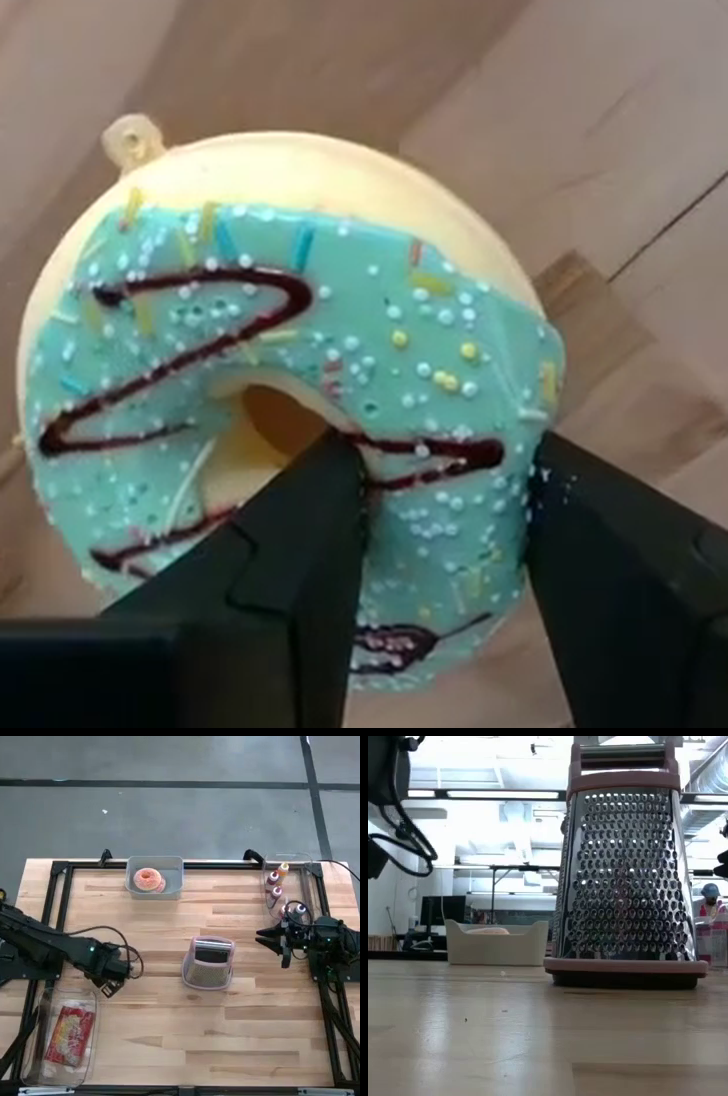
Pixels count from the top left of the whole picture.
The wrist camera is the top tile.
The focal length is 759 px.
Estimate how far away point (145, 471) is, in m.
0.110
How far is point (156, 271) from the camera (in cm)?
9.4
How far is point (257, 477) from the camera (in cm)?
11.6
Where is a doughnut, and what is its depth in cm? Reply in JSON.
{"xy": [292, 353], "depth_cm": 9.4}
